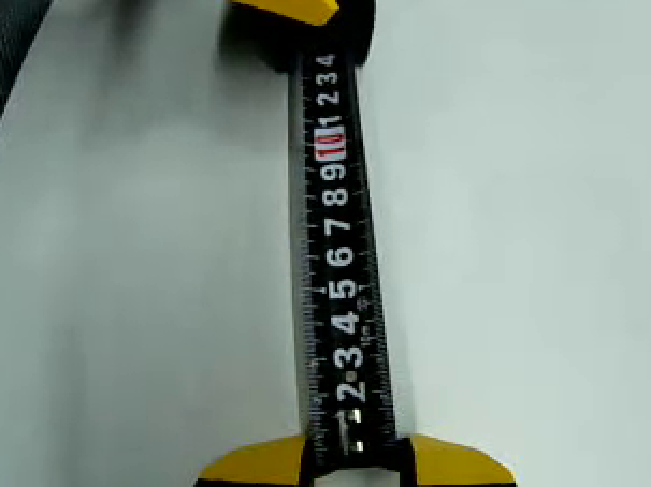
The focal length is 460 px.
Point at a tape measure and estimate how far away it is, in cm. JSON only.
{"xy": [349, 410], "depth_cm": 10.6}
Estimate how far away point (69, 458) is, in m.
0.117
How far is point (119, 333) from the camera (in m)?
0.135
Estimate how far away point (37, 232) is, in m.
0.150
